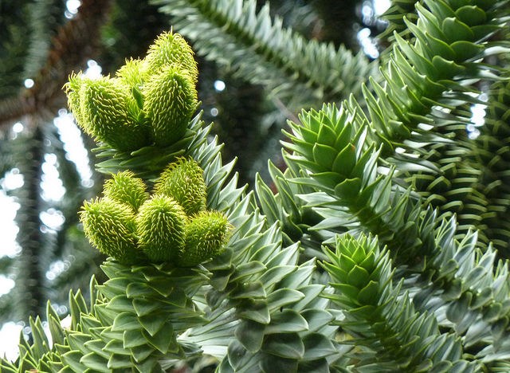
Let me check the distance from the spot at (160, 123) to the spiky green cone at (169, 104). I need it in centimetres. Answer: 2.8 centimetres
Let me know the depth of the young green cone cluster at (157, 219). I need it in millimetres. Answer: 828 millimetres
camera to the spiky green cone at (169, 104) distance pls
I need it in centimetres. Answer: 87.6 centimetres
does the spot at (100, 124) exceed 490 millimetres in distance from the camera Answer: Yes
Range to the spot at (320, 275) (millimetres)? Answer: 1040 millimetres
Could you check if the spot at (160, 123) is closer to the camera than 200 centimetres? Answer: Yes
